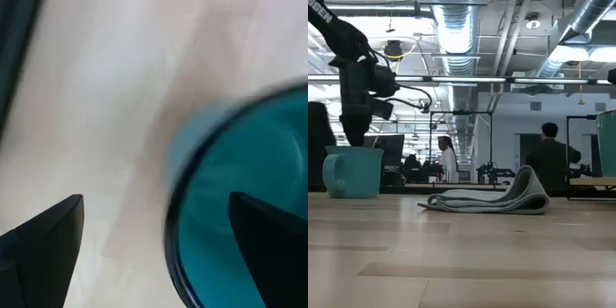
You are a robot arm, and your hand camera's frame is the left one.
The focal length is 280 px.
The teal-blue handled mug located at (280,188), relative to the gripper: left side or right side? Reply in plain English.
Pretty sure it's right.
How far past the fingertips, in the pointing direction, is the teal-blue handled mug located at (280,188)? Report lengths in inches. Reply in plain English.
About 2.8 inches along the axis.
